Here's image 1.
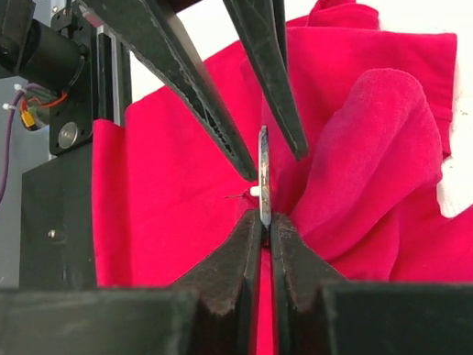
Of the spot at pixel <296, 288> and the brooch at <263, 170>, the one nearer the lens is the spot at pixel <296, 288>.
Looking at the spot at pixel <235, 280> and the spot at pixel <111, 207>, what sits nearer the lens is the spot at pixel <235, 280>.
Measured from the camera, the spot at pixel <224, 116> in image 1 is 0.127 metres away.
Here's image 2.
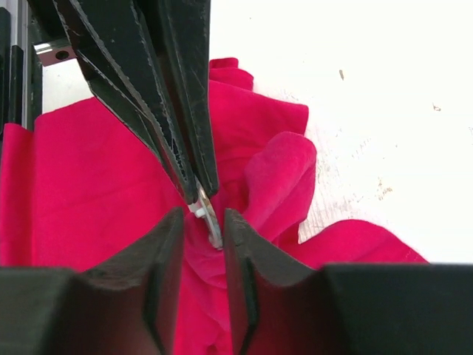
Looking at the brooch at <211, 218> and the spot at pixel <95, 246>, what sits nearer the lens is the brooch at <211, 218>.
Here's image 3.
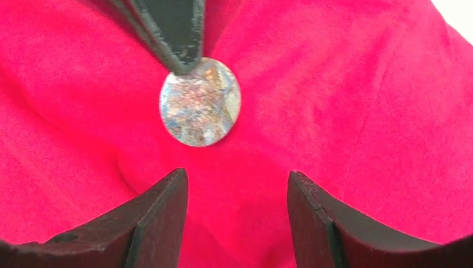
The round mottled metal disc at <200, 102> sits 0.165 metres from the camera.
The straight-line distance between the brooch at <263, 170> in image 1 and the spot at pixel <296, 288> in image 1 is 0.062 metres.
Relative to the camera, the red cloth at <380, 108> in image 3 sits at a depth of 0.206 metres.
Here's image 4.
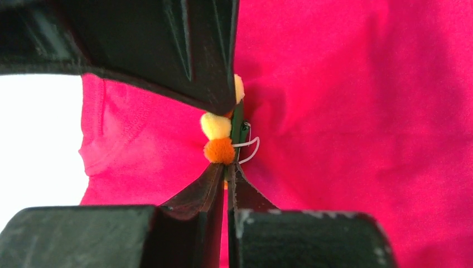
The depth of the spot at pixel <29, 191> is 0.265 metres.
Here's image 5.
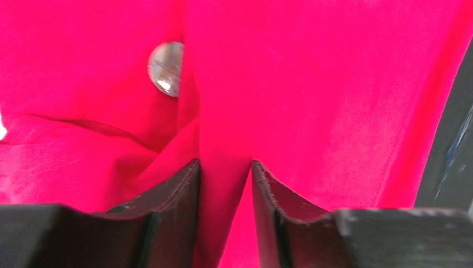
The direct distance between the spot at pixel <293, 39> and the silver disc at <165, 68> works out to 0.117 metres.
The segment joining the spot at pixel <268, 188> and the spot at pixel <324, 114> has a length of 0.175 metres.
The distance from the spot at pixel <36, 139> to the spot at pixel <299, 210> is 0.184 metres.
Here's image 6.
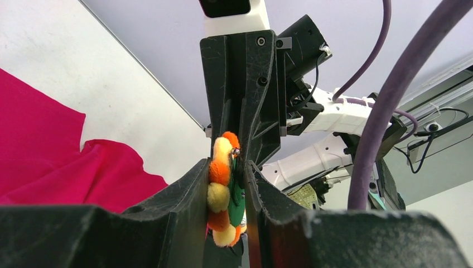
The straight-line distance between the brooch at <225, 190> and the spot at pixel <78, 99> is 0.438 metres.
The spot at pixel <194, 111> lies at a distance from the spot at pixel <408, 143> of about 0.647 metres.
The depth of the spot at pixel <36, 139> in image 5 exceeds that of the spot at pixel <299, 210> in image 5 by 0.094 metres.
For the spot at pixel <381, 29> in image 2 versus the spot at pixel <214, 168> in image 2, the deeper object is the spot at pixel <381, 29> in image 2.
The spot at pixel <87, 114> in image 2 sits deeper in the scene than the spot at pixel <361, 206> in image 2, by 0.054 metres.
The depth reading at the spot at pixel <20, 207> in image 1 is 0.477 metres.
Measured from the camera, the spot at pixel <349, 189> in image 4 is 0.163 metres away.
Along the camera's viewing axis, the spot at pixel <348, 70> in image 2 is 0.338 metres out.
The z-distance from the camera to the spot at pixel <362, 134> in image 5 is 0.264 metres.
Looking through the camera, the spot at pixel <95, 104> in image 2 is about 0.358 metres away.
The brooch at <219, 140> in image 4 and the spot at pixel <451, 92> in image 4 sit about 0.139 metres from each other.
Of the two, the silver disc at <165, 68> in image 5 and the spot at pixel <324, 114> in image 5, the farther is the spot at pixel <324, 114> in image 5.
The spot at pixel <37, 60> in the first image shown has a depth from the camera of 0.425 metres.
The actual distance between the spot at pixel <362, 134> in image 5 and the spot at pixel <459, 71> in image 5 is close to 0.146 metres.
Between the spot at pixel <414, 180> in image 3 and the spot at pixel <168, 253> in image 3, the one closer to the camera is the spot at pixel <168, 253> in image 3.
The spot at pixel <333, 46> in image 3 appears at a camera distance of 0.205 metres.
